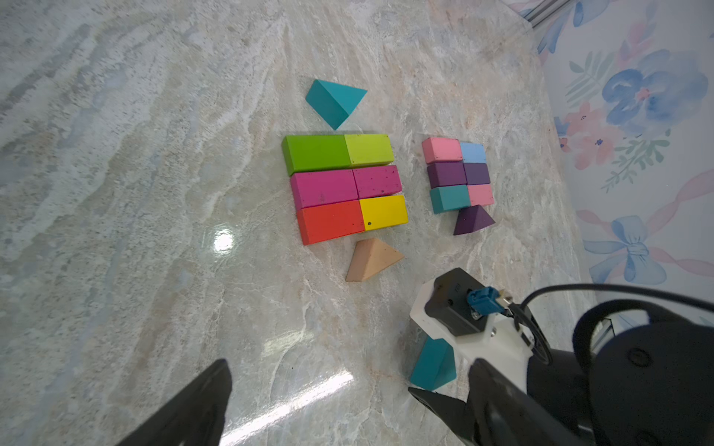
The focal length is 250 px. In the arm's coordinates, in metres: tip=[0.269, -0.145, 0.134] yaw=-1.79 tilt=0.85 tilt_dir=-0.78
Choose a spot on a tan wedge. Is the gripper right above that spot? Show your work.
Tan wedge: pixel (373, 260)
Where the gripper would land: (271, 325)
Gap right in the image ≈ 0.079 m
Gap up in the image ≈ 0.049 m
Image right, in the arm's axes = (cos(yaw), sin(yaw)) = (cos(-1.79), sin(-1.79)) = (-0.217, -0.976)
Image up, in the arm's axes = (-sin(yaw), cos(yaw)) = (0.976, -0.217)
Move = gap right × image right + gap up × image up = 0.079 × (-0.217, -0.976) + 0.049 × (0.976, -0.217) = (0.031, -0.088) m
Target = tip + move = (0.269, -0.145) + (0.031, -0.088) = (0.300, -0.233) m
Distance to move = √(0.031² + (-0.088)²) = 0.093 m
Lined up (within 0.02 m)? 0.093 ≥ 0.02, so no
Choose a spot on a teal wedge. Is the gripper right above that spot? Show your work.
Teal wedge: pixel (336, 102)
Where the gripper would land: (271, 325)
Gap right in the image ≈ 0.039 m
Gap up in the image ≈ 0.184 m
Image right, in the arm's axes = (cos(yaw), sin(yaw)) = (cos(-1.79), sin(-1.79)) = (-0.217, -0.976)
Image up, in the arm's axes = (-sin(yaw), cos(yaw)) = (0.976, -0.217)
Move = gap right × image right + gap up × image up = 0.039 × (-0.217, -0.976) + 0.184 × (0.976, -0.217) = (0.171, -0.078) m
Target = tip + move = (0.269, -0.145) + (0.171, -0.078) = (0.440, -0.223) m
Distance to move = √(0.171² + (-0.078)²) = 0.188 m
Lined up (within 0.02 m)? 0.188 ≥ 0.02, so no
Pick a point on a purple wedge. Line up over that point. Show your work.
Purple wedge: pixel (473, 220)
Where the gripper would land: (271, 325)
Gap right in the image ≈ 0.242 m
Gap up in the image ≈ 0.105 m
Image right, in the arm's axes = (cos(yaw), sin(yaw)) = (cos(-1.79), sin(-1.79)) = (-0.217, -0.976)
Image up, in the arm's axes = (-sin(yaw), cos(yaw)) = (0.976, -0.217)
Move = gap right × image right + gap up × image up = 0.242 × (-0.217, -0.976) + 0.105 × (0.976, -0.217) = (0.050, -0.259) m
Target = tip + move = (0.269, -0.145) + (0.050, -0.259) = (0.319, -0.404) m
Distance to move = √(0.050² + (-0.259)²) = 0.264 m
Lined up before the move (within 0.02 m)? 0.264 ≥ 0.02, so no
